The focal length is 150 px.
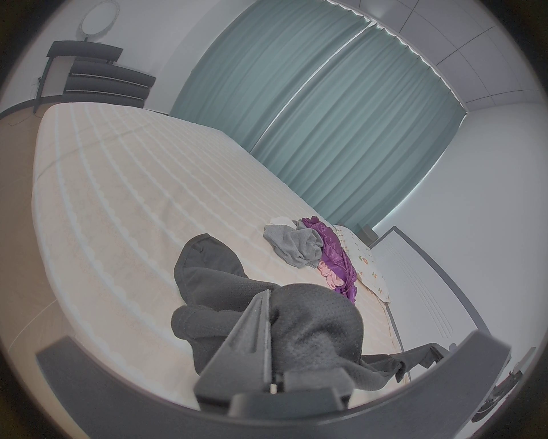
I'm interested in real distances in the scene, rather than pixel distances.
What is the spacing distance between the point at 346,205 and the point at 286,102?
4.371ft

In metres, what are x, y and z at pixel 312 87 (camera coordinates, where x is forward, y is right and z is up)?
(1.219, 0.409, 1.411)

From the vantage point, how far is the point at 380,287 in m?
0.785

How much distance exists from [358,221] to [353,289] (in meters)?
1.350

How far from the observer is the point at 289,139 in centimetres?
148.2

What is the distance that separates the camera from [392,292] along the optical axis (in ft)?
2.581

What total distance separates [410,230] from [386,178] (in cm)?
65.3

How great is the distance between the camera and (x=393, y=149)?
123.5 cm

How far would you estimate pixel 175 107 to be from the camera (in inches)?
65.57

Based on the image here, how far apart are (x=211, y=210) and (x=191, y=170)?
20.5cm

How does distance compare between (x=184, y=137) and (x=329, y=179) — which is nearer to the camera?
(x=184, y=137)

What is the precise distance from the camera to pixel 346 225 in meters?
1.695

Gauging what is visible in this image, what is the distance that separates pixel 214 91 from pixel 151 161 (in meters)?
1.908

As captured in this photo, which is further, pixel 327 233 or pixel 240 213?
pixel 327 233

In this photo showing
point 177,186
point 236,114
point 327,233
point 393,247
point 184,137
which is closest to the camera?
point 177,186

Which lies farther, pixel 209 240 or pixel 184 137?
pixel 184 137

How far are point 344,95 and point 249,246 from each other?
177.4 cm

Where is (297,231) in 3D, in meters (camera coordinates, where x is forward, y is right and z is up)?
(0.499, 0.080, -0.040)

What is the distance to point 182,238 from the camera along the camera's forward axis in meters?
0.286

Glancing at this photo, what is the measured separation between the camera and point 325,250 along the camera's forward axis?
1.810 ft

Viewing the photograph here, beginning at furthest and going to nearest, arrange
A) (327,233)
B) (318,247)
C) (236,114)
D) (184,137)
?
(236,114) > (184,137) > (327,233) > (318,247)

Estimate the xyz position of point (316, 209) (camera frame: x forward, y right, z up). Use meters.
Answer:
(1.688, 0.491, 0.124)

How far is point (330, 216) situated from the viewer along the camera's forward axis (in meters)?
1.694
